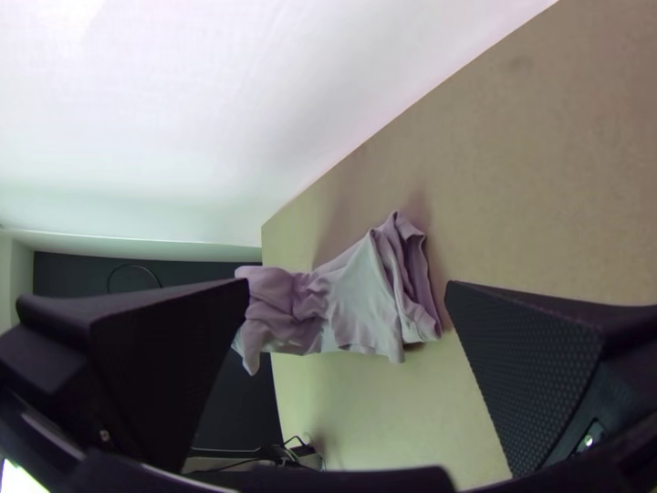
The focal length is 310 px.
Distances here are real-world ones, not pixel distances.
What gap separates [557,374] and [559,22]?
323 millimetres

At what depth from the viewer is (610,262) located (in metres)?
0.18

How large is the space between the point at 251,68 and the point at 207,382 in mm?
378

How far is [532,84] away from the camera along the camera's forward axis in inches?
8.92

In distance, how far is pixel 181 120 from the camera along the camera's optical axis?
0.44 m

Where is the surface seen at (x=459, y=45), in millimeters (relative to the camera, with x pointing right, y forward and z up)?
(158, 298, 241)

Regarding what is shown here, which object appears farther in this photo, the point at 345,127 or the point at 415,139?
the point at 345,127

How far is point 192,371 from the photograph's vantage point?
75 mm

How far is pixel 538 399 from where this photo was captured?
0.05 m

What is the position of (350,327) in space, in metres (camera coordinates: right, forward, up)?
(0.033, 0.473, -0.125)

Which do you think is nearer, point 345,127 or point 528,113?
point 528,113

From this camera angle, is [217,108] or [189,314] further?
[217,108]

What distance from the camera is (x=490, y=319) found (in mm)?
76

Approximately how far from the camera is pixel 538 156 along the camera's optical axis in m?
0.23

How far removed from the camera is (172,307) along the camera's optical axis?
6.8 cm

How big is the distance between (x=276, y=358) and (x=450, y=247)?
2.356ft

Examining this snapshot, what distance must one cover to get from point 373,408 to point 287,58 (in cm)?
53.7
